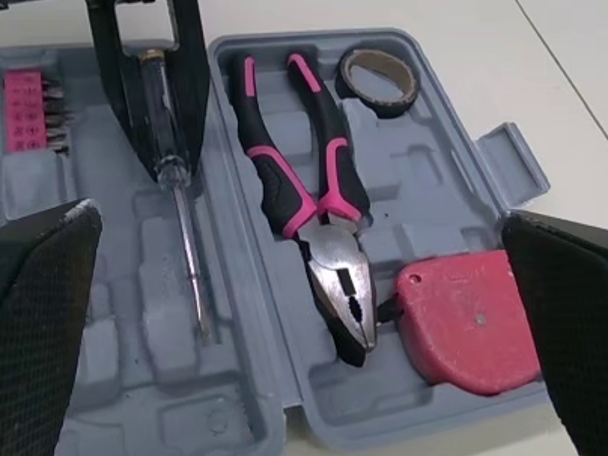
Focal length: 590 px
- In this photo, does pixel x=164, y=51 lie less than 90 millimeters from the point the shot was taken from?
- no
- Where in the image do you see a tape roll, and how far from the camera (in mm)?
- x=380, y=77, 319 millimeters
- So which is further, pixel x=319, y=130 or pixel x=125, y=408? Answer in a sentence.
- The farther one is pixel x=319, y=130.
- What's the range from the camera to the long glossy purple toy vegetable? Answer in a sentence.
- I can't spot any long glossy purple toy vegetable.
